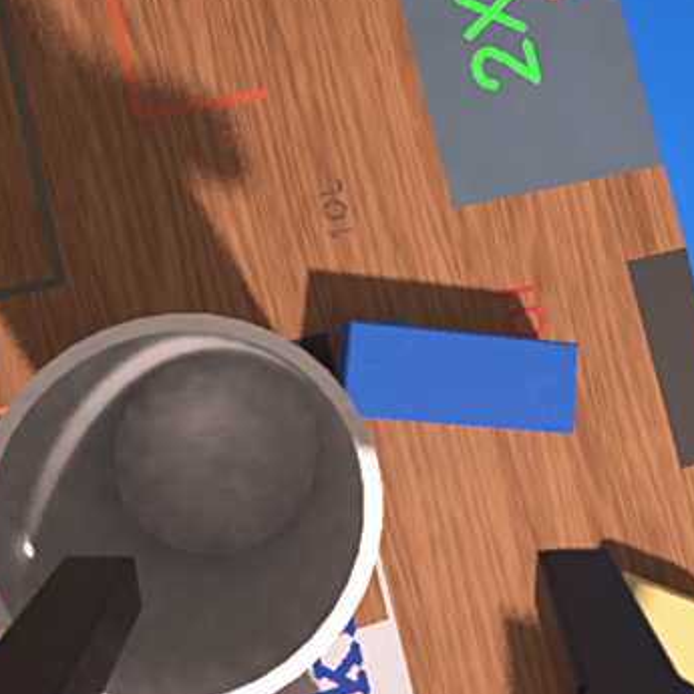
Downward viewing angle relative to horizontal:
83 deg
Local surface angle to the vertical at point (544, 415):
90 deg
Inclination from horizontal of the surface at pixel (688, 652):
0 deg
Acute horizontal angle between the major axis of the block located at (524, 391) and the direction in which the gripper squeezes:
6 deg
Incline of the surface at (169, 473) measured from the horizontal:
0 deg
